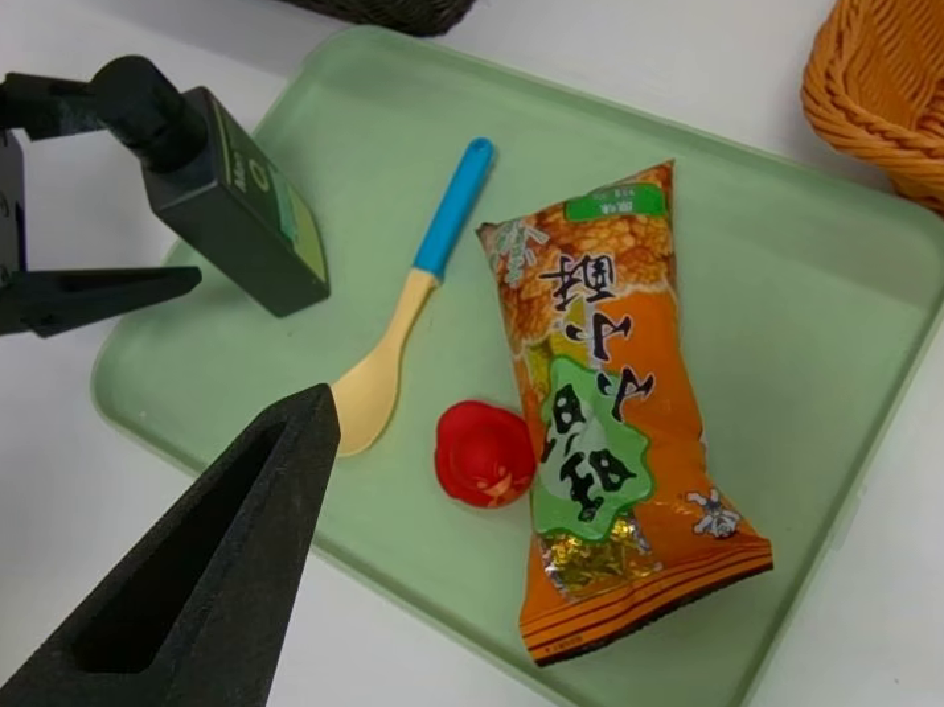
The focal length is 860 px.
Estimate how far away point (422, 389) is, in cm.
42.2
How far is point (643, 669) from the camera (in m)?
0.356
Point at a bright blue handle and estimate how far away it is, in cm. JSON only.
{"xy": [480, 149], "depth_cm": 44.1}
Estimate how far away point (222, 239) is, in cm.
38.6
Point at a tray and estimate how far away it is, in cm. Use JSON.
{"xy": [815, 259], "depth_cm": 39.9}
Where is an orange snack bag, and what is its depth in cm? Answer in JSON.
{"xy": [644, 543], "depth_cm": 32.5}
